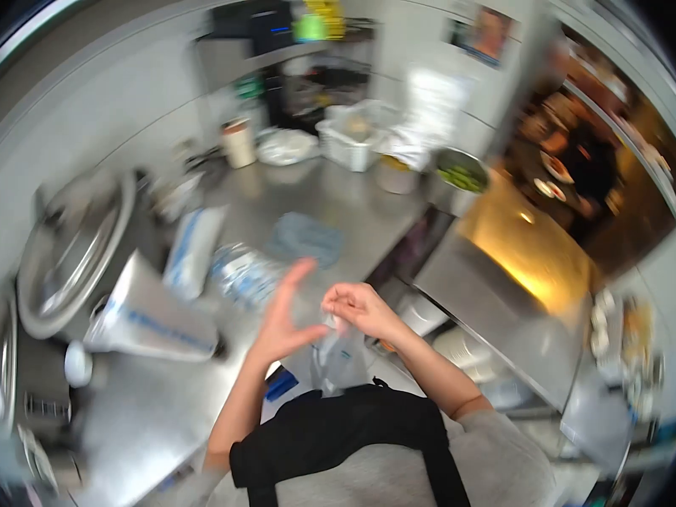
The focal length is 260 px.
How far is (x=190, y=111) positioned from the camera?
61.7 cm

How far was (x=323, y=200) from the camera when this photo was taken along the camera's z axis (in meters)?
0.846

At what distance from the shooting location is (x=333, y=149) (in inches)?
28.99

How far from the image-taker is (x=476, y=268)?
69.1 centimetres

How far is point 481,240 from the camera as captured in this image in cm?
63.5

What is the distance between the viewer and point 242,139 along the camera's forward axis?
70.7cm

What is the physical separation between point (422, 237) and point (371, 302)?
2.121ft

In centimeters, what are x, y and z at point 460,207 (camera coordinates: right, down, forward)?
(35.4, -13.3, 68.4)

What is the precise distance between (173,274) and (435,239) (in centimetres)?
89.6

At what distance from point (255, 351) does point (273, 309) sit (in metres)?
0.064

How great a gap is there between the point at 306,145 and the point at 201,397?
73.4 cm

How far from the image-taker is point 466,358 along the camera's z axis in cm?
66.1

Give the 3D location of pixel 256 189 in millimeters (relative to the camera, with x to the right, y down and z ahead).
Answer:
(-285, -226, 865)

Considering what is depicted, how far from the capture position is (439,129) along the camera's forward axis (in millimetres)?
614

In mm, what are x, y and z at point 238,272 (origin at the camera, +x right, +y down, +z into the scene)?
(-223, 42, 554)

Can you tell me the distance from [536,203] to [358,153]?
69.1 cm

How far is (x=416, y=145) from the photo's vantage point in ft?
1.974
